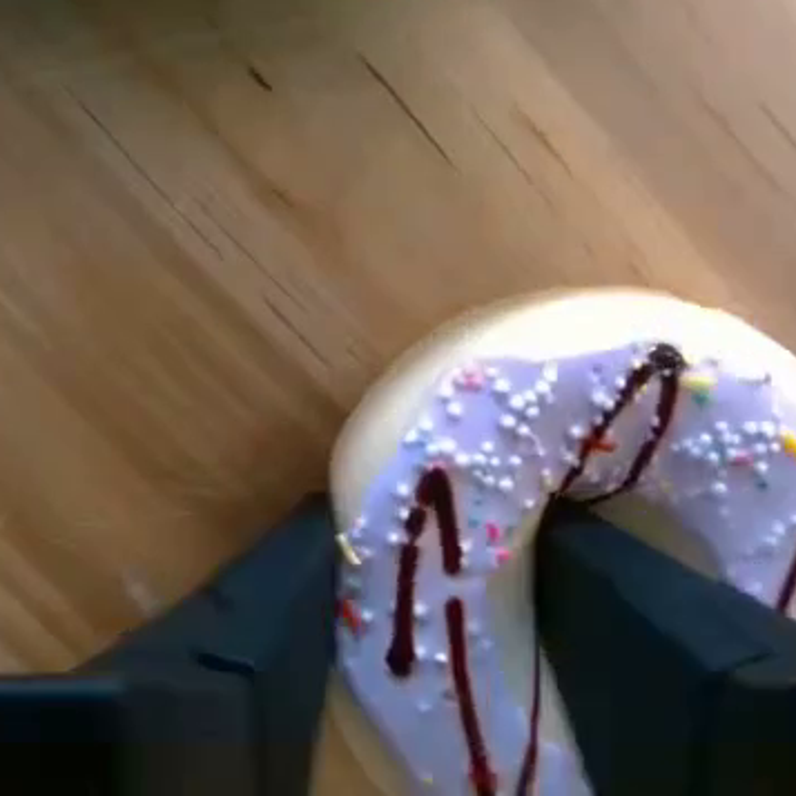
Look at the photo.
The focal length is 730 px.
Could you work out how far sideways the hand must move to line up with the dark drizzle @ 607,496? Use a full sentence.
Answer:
The side-to-side move that centers the gripper on the dark drizzle @ 607,496 is 20 mm to the right.
